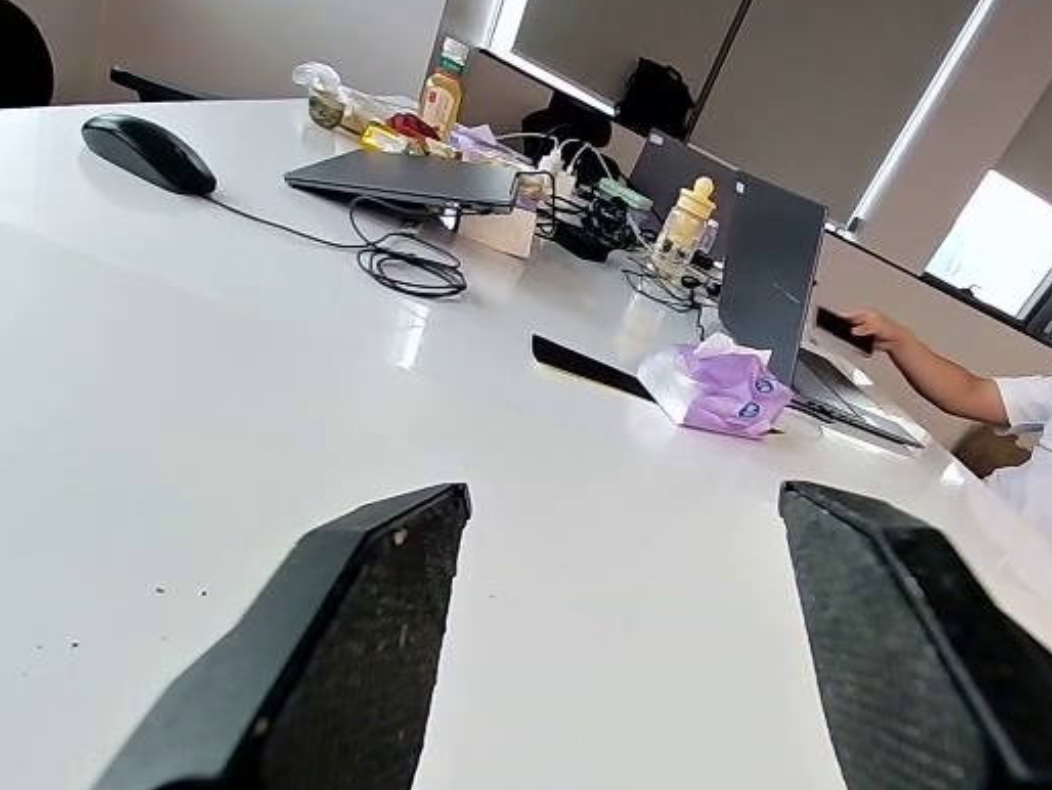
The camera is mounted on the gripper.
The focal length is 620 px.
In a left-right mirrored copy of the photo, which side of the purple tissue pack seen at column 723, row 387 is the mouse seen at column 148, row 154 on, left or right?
right
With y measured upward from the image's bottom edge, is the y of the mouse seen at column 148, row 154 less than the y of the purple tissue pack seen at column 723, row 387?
no
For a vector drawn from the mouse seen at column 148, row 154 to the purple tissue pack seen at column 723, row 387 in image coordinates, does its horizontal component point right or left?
right
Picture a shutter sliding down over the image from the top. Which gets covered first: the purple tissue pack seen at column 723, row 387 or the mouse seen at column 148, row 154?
the mouse
